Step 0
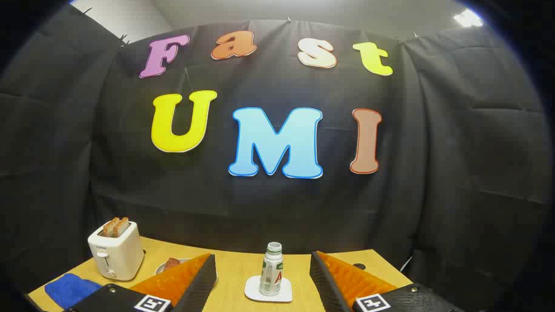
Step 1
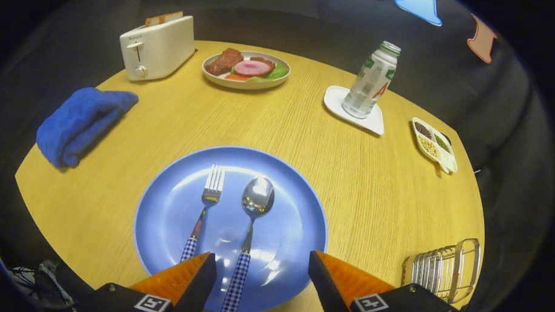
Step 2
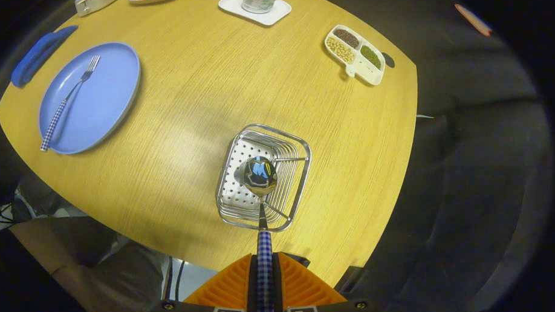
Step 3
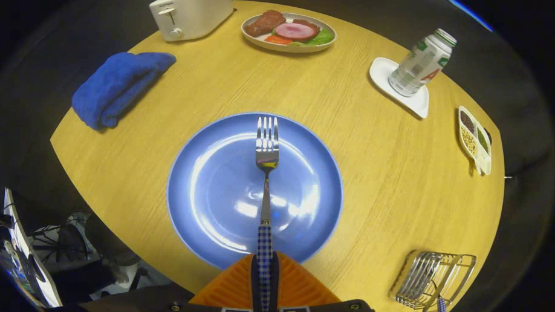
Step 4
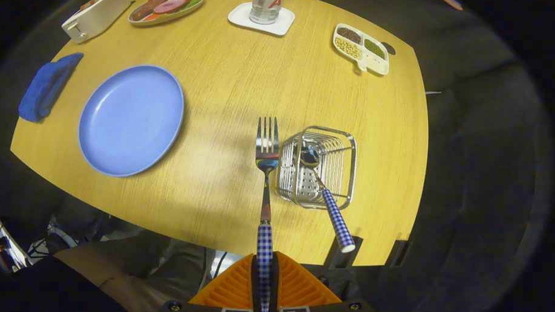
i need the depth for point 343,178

12.6 inches

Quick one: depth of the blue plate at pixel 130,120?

10.0 inches

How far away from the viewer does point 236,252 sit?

10.7 inches

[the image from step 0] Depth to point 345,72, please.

31.5 inches

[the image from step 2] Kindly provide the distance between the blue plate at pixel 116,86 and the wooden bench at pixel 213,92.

6.1 inches

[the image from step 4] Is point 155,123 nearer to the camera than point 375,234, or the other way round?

point 155,123

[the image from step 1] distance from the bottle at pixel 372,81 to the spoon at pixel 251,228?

13.3 inches

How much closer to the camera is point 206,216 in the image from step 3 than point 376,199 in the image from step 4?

4.7 inches

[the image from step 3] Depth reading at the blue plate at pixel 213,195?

8.7 inches

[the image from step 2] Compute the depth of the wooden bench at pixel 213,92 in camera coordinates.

10.3 inches

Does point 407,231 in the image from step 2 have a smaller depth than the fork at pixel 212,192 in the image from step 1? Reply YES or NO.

NO

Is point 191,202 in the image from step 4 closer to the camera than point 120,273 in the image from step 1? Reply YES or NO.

NO

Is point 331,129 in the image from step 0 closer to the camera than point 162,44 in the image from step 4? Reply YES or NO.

NO

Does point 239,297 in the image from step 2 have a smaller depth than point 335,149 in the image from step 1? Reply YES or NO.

YES

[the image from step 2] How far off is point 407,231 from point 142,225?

23.4 inches

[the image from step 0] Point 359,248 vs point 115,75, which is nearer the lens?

point 359,248

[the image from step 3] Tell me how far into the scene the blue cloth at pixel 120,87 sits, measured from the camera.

8.8 inches

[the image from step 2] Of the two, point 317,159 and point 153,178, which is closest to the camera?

point 153,178

